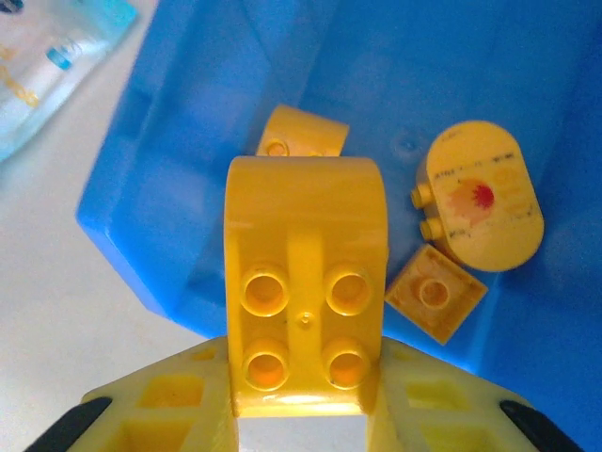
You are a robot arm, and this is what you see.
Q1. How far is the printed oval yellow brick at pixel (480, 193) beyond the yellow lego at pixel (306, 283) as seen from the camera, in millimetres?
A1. The depth offset of the printed oval yellow brick at pixel (480, 193) relative to the yellow lego at pixel (306, 283) is 81 mm.

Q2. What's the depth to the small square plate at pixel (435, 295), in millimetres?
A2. The camera's distance to the small square plate at pixel (435, 295) comes out to 162 mm.

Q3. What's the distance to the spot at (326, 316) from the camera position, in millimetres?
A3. The spot at (326, 316) is at a depth of 72 mm.

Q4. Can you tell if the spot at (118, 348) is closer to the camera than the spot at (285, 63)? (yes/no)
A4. No.

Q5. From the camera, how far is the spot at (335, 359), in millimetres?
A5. The spot at (335, 359) lies at roughly 74 mm from the camera.

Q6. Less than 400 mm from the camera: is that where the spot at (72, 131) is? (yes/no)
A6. Yes.

